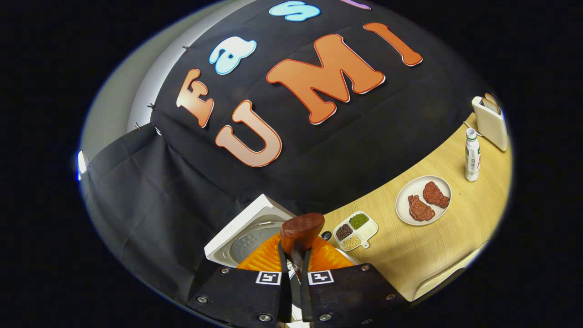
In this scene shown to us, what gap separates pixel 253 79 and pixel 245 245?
2.044 feet

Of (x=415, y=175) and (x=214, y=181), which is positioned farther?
(x=214, y=181)

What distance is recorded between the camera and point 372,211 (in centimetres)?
49.2

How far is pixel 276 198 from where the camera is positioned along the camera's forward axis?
2.744 feet

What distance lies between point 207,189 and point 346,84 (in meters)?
0.898

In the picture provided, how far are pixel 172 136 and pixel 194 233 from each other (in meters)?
0.666

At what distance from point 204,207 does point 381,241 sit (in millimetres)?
822

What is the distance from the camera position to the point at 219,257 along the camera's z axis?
8.63 inches

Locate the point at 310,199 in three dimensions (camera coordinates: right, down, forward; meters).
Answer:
(0.101, 0.207, 0.788)

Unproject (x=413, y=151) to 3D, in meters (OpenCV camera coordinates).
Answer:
(0.566, -0.081, 0.499)

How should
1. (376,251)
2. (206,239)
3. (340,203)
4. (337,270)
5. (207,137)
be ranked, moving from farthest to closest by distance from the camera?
(340,203) → (207,137) → (206,239) → (376,251) → (337,270)

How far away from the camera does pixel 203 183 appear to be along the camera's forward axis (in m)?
0.728

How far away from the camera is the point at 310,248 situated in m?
0.110

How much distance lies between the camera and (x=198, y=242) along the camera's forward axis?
490mm

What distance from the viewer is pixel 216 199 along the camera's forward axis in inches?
28.76

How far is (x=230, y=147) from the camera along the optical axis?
667mm

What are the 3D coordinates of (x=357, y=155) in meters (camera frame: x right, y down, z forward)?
(0.280, -0.055, 0.580)

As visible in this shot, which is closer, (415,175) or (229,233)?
(229,233)

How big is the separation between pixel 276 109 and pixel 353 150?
37.1cm

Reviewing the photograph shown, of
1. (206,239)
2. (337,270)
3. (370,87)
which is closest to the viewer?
(337,270)

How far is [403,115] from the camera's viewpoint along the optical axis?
16.81 inches

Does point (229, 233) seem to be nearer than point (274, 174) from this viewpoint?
Yes

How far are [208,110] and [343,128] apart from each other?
2.050 ft
